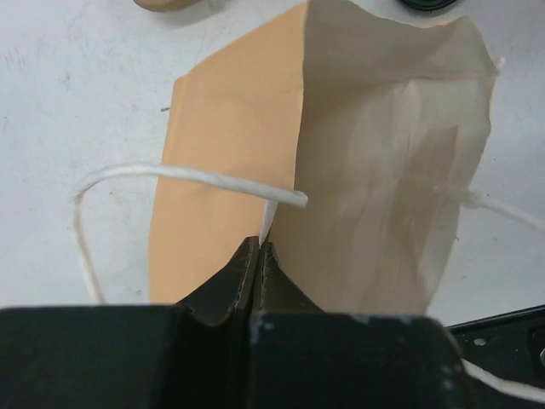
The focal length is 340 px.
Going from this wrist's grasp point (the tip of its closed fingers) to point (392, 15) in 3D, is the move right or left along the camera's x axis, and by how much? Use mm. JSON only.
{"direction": "right", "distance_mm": 140}

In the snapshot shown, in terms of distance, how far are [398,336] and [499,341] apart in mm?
485

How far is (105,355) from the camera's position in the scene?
0.030 m

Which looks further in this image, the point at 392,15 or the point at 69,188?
the point at 69,188

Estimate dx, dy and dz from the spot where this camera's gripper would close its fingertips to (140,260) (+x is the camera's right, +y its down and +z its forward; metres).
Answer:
(-0.158, 0.048, 0.271)

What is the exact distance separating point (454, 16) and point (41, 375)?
1.502 ft

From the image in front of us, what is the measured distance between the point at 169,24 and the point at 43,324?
1.389ft

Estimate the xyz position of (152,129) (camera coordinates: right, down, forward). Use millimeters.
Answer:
(-142, -93, 398)

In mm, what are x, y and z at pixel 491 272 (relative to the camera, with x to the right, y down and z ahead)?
(264, 76, 396)

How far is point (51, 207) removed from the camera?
16.45 inches

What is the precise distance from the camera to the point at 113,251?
0.421 metres

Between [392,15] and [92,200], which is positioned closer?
[392,15]

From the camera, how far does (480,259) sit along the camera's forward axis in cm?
39.5

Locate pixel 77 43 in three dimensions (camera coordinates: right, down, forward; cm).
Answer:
(-22.8, -19.3, 38.9)

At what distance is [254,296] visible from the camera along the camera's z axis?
3.40 inches

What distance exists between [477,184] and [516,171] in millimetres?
45

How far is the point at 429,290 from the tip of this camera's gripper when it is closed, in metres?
0.327

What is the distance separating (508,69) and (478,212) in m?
0.161

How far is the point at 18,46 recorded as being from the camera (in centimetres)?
39.3

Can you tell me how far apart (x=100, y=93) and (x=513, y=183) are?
1.623 ft

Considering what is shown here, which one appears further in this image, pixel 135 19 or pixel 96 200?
pixel 96 200

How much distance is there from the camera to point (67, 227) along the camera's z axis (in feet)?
1.379

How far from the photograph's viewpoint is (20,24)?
1.279 ft

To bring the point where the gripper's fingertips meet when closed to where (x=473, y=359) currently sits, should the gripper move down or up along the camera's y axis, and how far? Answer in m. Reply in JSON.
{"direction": "down", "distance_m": 0.170}

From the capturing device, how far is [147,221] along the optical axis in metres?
0.412
